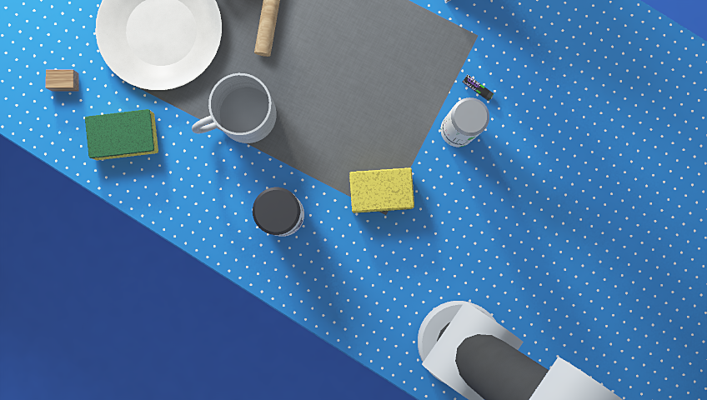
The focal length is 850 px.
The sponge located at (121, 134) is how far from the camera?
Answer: ~126 centimetres
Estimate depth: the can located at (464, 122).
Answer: ~116 centimetres
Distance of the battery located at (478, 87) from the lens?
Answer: ~129 centimetres
